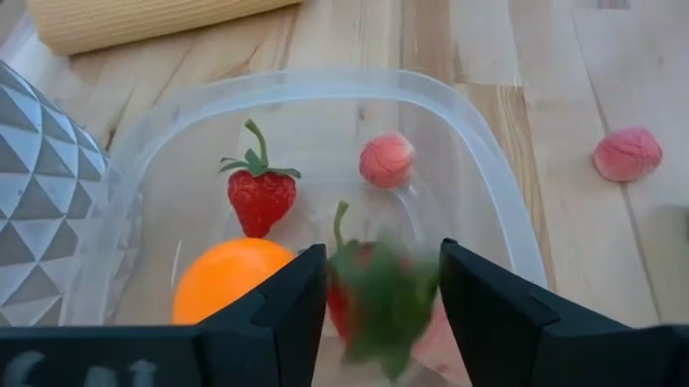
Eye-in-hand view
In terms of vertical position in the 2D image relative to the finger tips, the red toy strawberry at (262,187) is further up.
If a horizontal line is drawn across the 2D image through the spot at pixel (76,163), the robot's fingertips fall below it.
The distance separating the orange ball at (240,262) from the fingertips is 0.05 m.
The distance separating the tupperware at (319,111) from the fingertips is 0.13 m.
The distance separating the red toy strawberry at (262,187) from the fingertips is 0.07 m.
